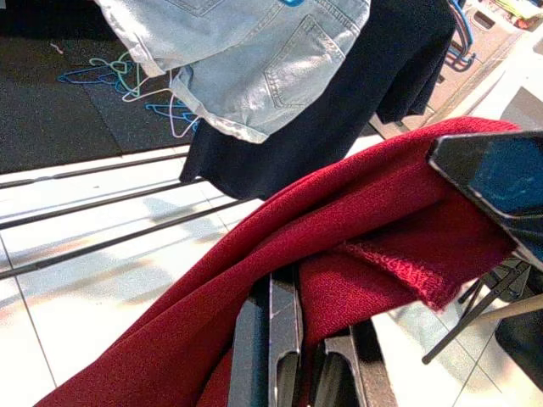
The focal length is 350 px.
1. Measure point column 516, row 236 to point column 489, row 225, straight line. Report lengths in metres.
0.005 metres
2. Looking at this photo, is point column 74, row 326 farther from the camera than point column 489, row 225?
[a] No
[b] Yes
b
3. Depth of point column 257, row 280 from the viewer?
[a] 0.086 metres
[b] 0.348 metres
[c] 0.700 metres
[d] 0.173 metres
a
4. What's the camera depth reading for point column 294, row 374?
[a] 0.063 metres
[b] 0.034 metres
a
5. Distance of point column 516, row 236 from the lens?
[a] 0.066 metres
[b] 0.040 metres
a
6. Straight-line distance, point column 257, row 280 to point column 294, row 374?
[a] 0.051 metres
[b] 0.014 metres
[c] 0.027 metres
[d] 0.096 metres
c
7. What depth would a depth sensor at the camera report for point column 344, row 356?
[a] 0.272 metres
[b] 0.063 metres
[c] 0.131 metres
b
